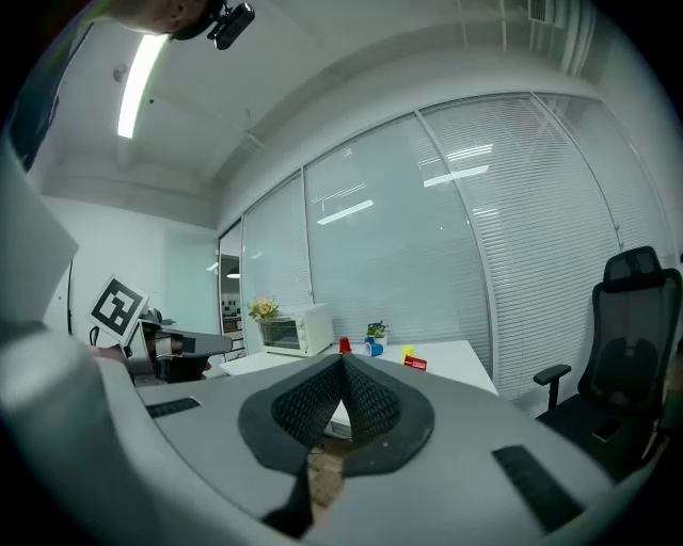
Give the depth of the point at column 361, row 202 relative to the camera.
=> The depth of the point at column 361, row 202 is 103.2 cm.
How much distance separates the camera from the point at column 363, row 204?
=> Looking through the camera, the point at column 363, row 204 is about 102.1 cm away.
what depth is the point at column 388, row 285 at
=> The camera sees the point at column 388, row 285 at a depth of 91.1 cm.
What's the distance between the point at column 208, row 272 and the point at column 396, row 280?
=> The Euclidean distance from the point at column 208, row 272 to the point at column 396, row 280 measures 273.7 cm.
